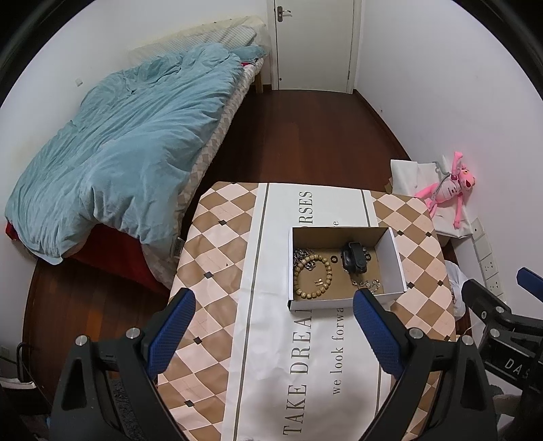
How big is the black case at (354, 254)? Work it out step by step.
Real size ~ 5.5 cm
Opposite edges: (352, 274), (356, 241)
Size in the image = sqrt((356 - 352)**2 + (274 - 241)**2) = 33 px
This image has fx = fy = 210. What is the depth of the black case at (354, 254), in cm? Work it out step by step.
Distance from the camera = focal length * real size / size in the image = 210 * 5.5 / 33 = 35.0 cm
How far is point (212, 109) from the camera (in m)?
0.592
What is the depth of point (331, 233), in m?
0.339
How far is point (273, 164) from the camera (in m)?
1.204
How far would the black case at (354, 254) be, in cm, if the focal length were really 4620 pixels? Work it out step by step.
Distance from the camera = focal length * real size / size in the image = 4620 * 5.5 / 33 = 770.0 cm
